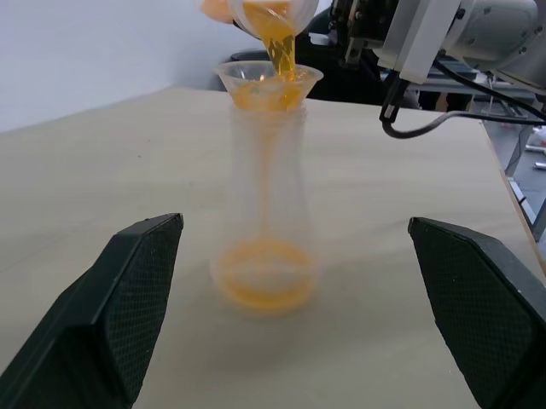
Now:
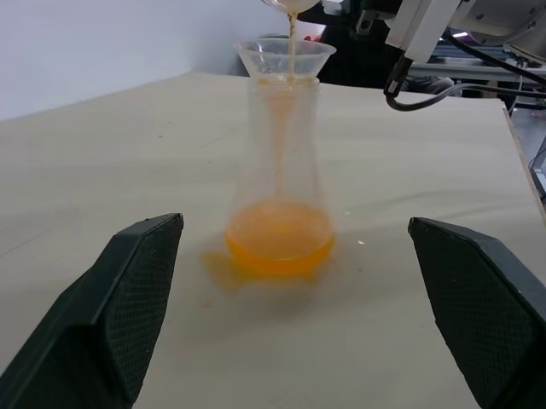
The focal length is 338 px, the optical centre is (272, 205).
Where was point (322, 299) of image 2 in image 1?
[314, 333]
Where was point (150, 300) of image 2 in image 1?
on the gripper
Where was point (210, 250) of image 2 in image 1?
[196, 282]
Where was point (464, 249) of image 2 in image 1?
on the gripper
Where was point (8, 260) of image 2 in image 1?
out of view
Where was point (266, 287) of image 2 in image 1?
[256, 322]
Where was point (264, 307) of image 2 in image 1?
[255, 344]
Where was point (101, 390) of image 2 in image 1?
on the gripper
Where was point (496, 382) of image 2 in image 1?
on the gripper
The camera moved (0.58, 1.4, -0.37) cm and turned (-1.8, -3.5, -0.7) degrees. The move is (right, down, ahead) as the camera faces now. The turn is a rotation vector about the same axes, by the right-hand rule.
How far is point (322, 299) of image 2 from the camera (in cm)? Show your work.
In image 1: (314, 333)
Lens distortion: small
Without the rotation = (314, 333) rotated by (1.8, 3.5, 0.7) degrees = (333, 323)
Shift in y = 323 − 299 = 24 px
Pixels from centre = 323 − 205 = 118 px
Depth = (focal length × move down − pixels from centre × move ahead) ÷ shift = (338 × 1.4 − 118 × (-0.37)) ÷ 24 = (473.2 − (-43.66)) ÷ 24 = 516.86 ÷ 24 = 21.5 cm
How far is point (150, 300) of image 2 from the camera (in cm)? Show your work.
In image 1: it moves with the camera, so can't triangulate
Depth ≈ 7.5 cm
